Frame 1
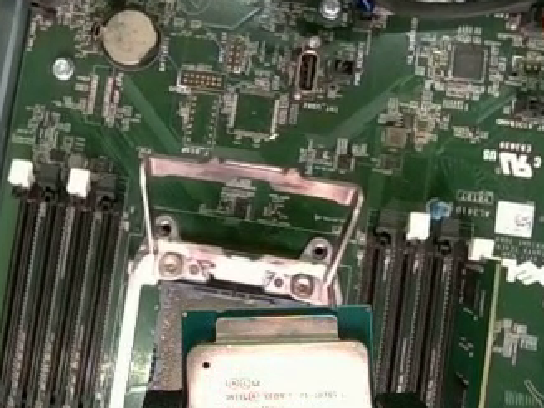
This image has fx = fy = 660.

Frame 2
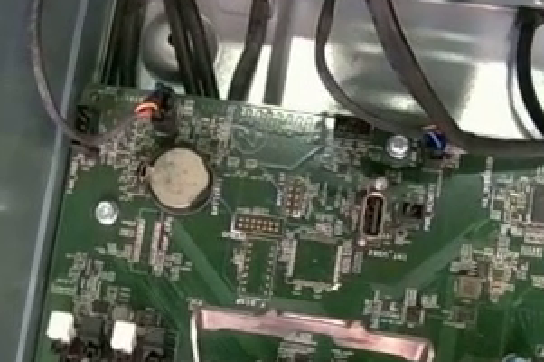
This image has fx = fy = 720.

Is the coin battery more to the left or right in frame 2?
left
